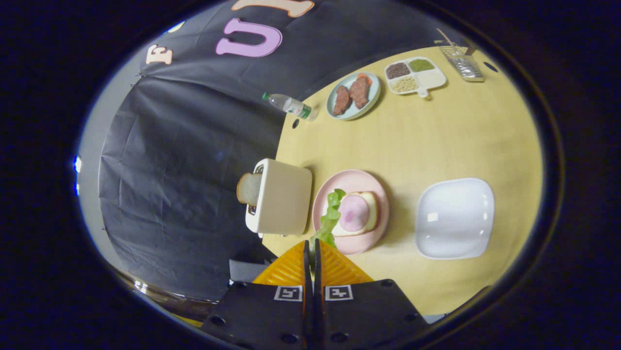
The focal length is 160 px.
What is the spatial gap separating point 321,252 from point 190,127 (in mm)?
1024

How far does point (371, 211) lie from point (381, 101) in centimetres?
32.4

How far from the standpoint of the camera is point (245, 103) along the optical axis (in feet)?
2.74

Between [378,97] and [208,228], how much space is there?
1131mm

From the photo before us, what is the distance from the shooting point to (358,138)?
39.1 cm

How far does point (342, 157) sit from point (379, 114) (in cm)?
16.8

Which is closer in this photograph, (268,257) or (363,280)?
(363,280)

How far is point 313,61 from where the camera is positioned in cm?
51.2

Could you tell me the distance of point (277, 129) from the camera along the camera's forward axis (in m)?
0.98

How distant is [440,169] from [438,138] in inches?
2.74

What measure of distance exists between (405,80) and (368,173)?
298 millimetres

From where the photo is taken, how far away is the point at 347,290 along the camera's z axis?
61 millimetres

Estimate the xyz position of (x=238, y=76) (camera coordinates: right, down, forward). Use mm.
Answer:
(-406, -641, 594)

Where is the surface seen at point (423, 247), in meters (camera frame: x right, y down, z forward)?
(0.184, 0.128, 0.201)

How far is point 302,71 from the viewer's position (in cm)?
59.0

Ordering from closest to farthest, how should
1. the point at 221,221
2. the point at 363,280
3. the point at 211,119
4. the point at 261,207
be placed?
the point at 363,280, the point at 261,207, the point at 211,119, the point at 221,221

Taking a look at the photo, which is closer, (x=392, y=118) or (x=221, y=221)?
(x=392, y=118)

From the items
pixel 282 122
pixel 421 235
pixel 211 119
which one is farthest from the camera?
pixel 282 122

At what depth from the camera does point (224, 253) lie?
2.825 feet

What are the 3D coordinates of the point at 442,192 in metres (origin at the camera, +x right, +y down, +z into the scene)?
(0.214, 0.022, 0.202)

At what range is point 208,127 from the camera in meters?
0.74

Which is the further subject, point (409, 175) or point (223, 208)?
point (223, 208)

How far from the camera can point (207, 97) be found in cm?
68.2
